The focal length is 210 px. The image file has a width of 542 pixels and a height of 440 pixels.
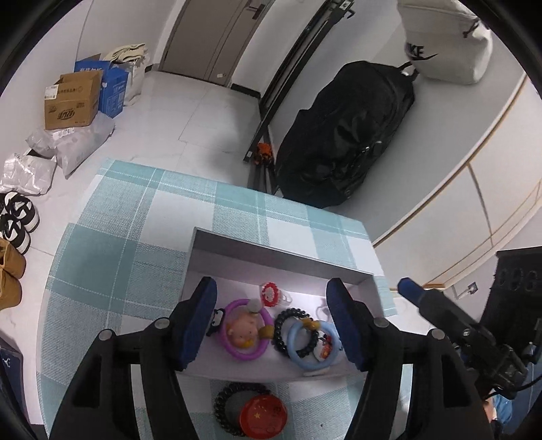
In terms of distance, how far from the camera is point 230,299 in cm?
18.0

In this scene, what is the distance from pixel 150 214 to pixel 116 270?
0.235 feet

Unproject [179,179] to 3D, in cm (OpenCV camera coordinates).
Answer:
(-11.5, -6.5, 24.1)

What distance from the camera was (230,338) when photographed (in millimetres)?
145

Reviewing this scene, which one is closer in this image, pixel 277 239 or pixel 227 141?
pixel 277 239

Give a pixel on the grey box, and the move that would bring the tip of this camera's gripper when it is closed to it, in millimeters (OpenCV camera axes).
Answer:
(271, 252), offset (1, -18, 32)

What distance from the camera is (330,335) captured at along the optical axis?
188 millimetres

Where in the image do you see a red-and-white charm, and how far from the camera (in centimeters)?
(269,294), 18.8 centimeters

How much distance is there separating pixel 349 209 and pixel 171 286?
49.0 centimetres

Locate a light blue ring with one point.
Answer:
[310, 343]

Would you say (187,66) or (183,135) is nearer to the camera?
(183,135)

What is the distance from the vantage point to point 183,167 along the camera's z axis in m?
0.868

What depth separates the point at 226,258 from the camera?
166 mm

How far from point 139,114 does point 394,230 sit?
1.408 m

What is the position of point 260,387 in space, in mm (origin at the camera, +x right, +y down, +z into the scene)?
(-8, 129, 136)

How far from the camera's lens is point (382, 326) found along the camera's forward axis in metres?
0.069

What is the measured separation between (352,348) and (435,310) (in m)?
0.063

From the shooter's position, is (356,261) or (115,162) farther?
(356,261)

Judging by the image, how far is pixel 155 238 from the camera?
0.181 meters

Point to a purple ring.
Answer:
(245, 330)

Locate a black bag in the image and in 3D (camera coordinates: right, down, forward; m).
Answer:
(342, 135), at (0.152, -0.201, 0.390)

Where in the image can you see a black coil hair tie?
[221,411]

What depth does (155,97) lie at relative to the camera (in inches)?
45.01
